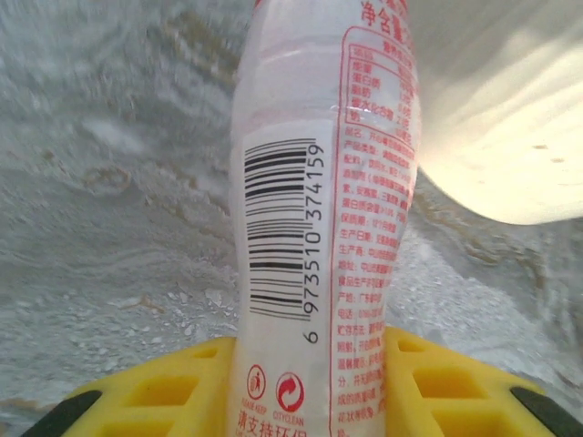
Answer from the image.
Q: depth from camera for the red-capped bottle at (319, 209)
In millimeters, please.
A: 70
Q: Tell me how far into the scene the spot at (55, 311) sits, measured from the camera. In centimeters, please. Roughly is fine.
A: 17
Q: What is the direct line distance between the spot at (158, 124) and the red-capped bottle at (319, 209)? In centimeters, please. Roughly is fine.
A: 17
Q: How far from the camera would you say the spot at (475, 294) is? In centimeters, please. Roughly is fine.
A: 24
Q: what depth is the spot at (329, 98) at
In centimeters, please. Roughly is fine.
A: 7
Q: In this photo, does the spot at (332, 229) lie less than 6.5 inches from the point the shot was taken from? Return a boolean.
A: True
